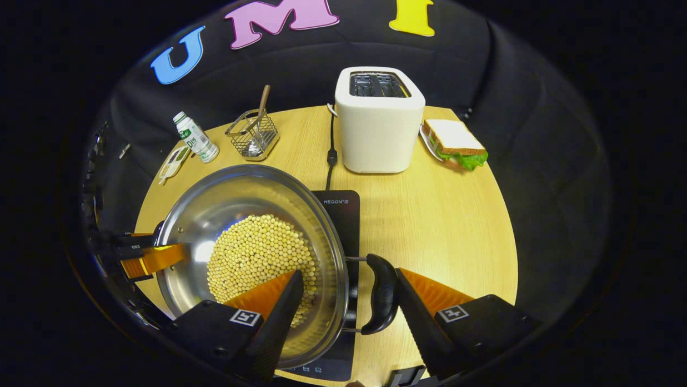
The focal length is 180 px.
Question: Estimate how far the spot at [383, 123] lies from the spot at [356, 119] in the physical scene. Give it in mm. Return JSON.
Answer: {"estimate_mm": 35}

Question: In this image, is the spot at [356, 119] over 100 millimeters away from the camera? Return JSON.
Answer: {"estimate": true}

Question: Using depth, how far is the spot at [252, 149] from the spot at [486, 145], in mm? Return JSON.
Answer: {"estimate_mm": 901}

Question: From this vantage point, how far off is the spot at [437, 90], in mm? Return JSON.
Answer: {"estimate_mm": 527}

